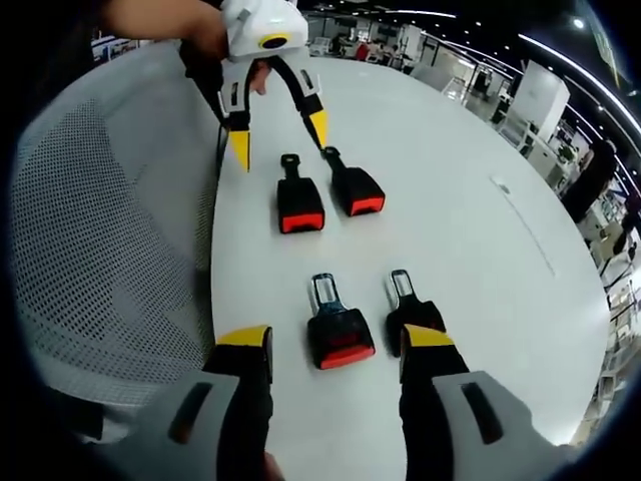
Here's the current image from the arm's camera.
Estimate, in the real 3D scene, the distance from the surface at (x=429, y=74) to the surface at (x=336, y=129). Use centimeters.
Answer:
149.3 centimeters
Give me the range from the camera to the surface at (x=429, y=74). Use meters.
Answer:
1.123 meters
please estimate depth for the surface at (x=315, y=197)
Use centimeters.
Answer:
23.6 centimeters
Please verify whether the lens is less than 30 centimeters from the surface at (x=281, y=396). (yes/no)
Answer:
Yes
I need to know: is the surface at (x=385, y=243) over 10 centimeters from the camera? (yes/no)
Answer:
Yes
